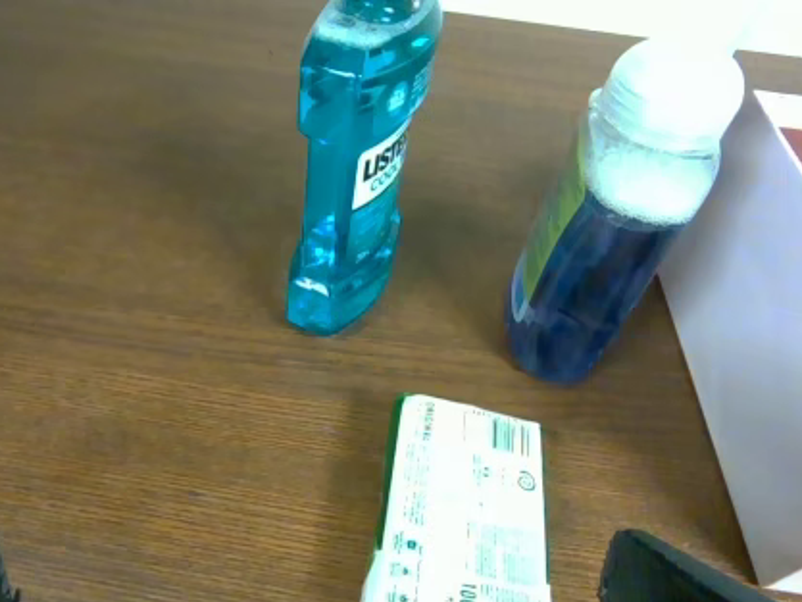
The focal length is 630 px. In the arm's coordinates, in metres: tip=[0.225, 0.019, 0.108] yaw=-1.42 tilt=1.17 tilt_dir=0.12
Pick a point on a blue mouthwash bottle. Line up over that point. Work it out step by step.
Blue mouthwash bottle: pixel (626, 200)
Spot straight below the gripper: below the picture
Offset right in the picture ≈ 0.109 m
Offset up in the picture ≈ 0.140 m
Picture right, in the arm's axes = (cos(yaw), sin(yaw)) = (cos(-1.42), sin(-1.42)) = (0.150, -0.989)
Picture up, in the arm's axes = (-sin(yaw), cos(yaw)) = (0.989, 0.150)
Move = offset right × picture right + offset up × picture up = 0.109 × (0.150, -0.989) + 0.140 × (0.989, 0.150) = (0.155, -0.087) m
New position = tip + move = (0.225, 0.019) + (0.155, -0.087) = (0.380, -0.068) m
Length of the move = √(0.155² + (-0.087)²) = 0.178 m
Lined up to begin with (within 0.02 m)? 0.178 ≥ 0.02, so no
